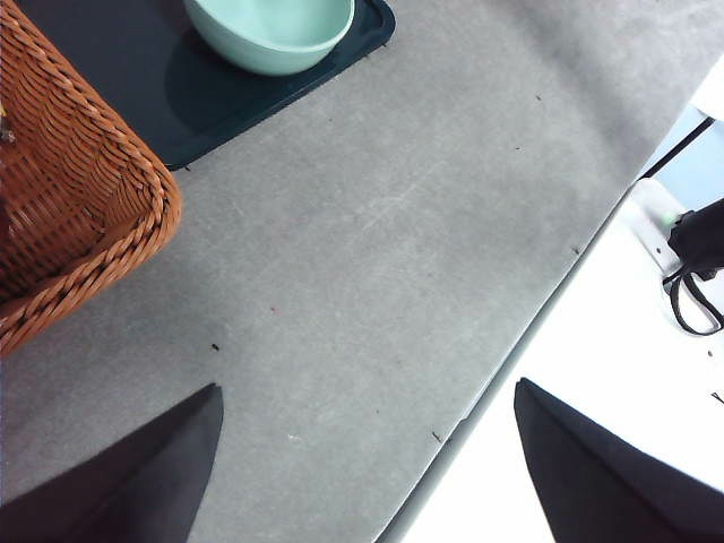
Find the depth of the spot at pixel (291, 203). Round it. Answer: It's about 37 centimetres away.
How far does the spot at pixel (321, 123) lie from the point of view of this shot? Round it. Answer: 40 centimetres, roughly.
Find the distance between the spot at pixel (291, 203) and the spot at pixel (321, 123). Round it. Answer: Looks like 8 centimetres.
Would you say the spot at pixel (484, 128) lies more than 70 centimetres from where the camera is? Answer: No
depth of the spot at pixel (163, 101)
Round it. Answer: Its depth is about 35 centimetres.
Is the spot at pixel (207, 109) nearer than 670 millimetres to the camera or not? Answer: Yes
